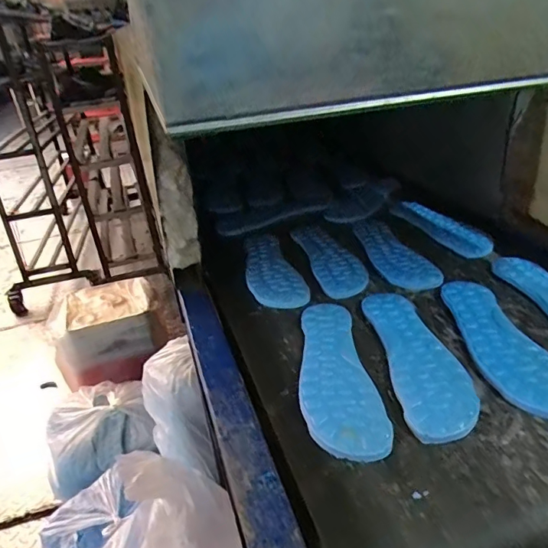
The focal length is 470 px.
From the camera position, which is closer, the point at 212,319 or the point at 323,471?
the point at 323,471

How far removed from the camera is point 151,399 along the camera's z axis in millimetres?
1012

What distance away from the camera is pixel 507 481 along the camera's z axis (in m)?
0.391

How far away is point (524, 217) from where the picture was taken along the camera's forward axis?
33.03 inches

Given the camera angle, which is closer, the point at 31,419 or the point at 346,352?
the point at 346,352

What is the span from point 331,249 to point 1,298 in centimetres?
184.2

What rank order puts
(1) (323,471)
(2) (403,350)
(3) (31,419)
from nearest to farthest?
(1) (323,471) → (2) (403,350) → (3) (31,419)

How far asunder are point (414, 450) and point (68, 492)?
37.19 inches

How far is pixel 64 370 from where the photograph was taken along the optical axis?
53.03 inches

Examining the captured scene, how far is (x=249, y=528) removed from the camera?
368 millimetres

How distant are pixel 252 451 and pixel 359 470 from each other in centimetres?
9.7

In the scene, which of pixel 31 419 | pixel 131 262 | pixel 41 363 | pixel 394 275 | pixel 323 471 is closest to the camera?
pixel 323 471

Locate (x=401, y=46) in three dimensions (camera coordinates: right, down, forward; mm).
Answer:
(90, -160, 329)

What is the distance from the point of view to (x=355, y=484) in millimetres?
403

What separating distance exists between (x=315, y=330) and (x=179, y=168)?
28.7 cm

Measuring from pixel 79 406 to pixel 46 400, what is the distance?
0.484m

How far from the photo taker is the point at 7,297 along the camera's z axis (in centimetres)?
207.2

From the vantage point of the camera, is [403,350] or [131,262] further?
[131,262]

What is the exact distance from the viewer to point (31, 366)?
1666 millimetres

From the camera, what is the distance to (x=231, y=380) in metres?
0.522

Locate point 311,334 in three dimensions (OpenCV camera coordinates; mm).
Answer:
(47, 75, 575)

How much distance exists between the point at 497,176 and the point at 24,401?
5.073 ft

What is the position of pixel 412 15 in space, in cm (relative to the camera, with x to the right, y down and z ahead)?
(9.4, -17.5, 31.7)
